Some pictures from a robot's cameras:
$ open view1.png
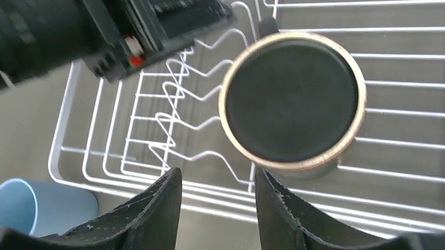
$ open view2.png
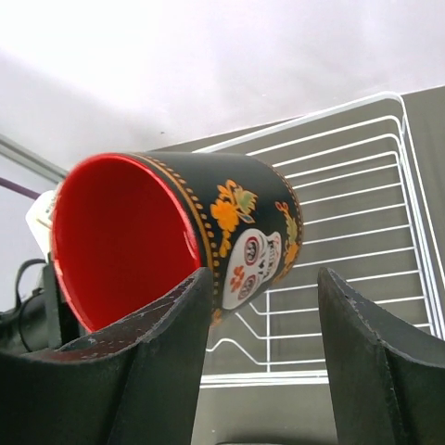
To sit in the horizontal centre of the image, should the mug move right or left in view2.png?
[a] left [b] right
[b] right
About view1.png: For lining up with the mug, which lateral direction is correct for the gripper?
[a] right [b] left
[a] right
